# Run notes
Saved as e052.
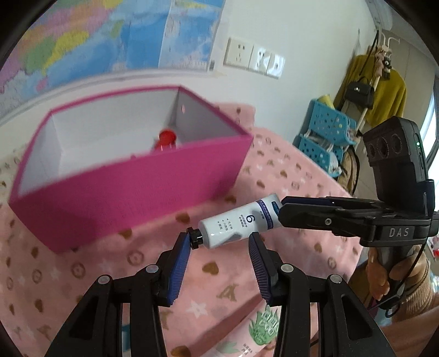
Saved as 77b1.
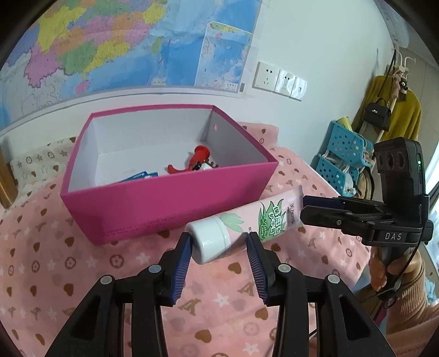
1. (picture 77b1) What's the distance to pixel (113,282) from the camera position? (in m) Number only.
0.062
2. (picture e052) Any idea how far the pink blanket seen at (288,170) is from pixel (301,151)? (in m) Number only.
0.578
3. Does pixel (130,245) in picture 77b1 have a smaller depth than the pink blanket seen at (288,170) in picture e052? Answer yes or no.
yes
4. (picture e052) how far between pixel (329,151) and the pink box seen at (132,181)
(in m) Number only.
0.861
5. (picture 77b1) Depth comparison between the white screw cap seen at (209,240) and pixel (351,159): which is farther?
pixel (351,159)
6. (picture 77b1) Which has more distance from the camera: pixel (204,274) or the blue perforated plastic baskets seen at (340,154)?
blue perforated plastic baskets seen at (340,154)
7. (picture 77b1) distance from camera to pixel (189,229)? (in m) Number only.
0.113
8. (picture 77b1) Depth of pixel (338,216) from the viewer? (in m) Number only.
0.153
